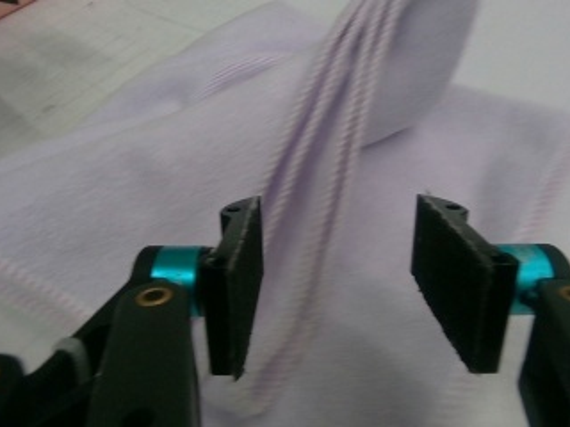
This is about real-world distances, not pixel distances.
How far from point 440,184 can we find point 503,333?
4.17 inches

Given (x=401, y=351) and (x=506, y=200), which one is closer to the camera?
(x=401, y=351)

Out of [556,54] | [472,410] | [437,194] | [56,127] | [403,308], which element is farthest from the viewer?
[56,127]

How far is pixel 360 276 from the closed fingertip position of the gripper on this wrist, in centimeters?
4.4

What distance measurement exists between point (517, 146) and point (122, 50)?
10.53 inches

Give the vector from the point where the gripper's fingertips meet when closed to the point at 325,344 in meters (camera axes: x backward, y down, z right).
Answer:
(-0.025, 0.040, 0.001)

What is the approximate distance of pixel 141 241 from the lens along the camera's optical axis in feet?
0.484

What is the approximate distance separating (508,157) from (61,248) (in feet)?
0.627

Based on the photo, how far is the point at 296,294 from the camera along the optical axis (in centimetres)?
14.1

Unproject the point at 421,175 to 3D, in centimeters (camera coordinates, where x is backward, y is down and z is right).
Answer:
(-17.1, -1.7, 6.1)

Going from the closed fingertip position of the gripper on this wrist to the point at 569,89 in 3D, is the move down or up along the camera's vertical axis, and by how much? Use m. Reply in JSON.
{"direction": "up", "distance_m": 0.068}

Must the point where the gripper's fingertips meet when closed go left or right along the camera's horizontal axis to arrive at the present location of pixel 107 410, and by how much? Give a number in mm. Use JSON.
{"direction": "left", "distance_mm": 34}

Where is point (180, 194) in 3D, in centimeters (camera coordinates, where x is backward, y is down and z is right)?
(-15.3, -0.7, -4.1)

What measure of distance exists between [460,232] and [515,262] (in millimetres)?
14

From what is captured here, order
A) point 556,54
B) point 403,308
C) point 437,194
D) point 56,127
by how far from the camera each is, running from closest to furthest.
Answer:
1. point 403,308
2. point 437,194
3. point 556,54
4. point 56,127

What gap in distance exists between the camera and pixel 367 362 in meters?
0.131

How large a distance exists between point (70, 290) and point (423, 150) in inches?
6.25

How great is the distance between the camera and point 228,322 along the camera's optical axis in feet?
0.238

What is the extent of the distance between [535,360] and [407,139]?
136mm

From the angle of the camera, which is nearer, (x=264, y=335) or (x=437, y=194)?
(x=264, y=335)

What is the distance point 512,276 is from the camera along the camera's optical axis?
0.068 m

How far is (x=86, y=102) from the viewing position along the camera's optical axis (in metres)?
0.254

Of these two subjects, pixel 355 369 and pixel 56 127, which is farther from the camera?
pixel 56 127

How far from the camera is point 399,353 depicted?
131 millimetres

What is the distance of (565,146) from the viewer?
16.6cm

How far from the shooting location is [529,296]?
0.236 feet

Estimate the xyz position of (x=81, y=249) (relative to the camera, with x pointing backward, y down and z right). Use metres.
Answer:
(-0.152, 0.014, -0.078)
